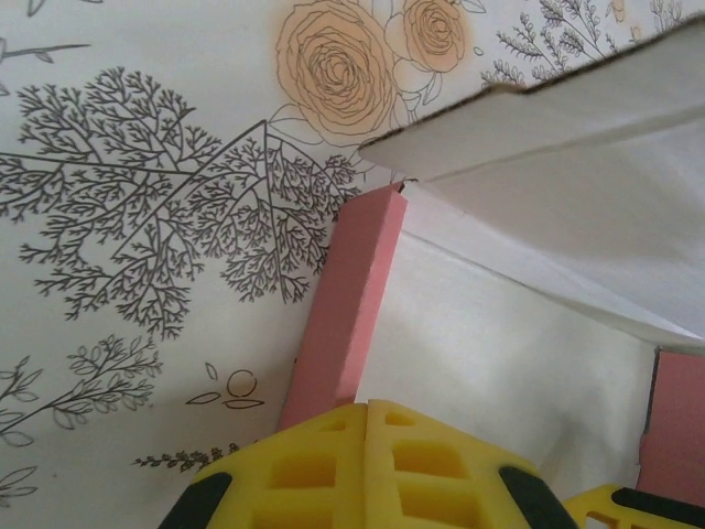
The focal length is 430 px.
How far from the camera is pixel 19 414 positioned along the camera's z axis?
86 mm

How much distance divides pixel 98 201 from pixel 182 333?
0.04 metres

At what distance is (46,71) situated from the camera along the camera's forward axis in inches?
3.44

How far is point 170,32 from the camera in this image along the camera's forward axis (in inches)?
3.92

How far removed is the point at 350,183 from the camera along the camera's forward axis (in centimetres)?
12.5

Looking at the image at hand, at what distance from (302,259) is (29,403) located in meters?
0.07

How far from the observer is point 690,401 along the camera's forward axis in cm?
20.4

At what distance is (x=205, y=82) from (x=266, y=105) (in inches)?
0.61

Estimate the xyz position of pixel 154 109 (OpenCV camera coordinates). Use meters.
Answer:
(-0.046, -0.036, 0.098)

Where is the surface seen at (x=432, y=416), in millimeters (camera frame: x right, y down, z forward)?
(25, 50, 142)

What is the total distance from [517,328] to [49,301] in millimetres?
147

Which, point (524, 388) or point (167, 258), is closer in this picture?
point (167, 258)

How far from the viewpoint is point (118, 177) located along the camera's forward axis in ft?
0.31

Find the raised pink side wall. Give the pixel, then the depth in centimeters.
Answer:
(342, 298), 10.6 centimeters

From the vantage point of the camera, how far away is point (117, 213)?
0.309 feet

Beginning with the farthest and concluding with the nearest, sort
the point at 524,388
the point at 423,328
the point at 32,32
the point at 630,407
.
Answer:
the point at 630,407 → the point at 524,388 → the point at 423,328 → the point at 32,32

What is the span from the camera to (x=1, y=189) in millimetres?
84

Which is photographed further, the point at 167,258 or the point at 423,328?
the point at 423,328
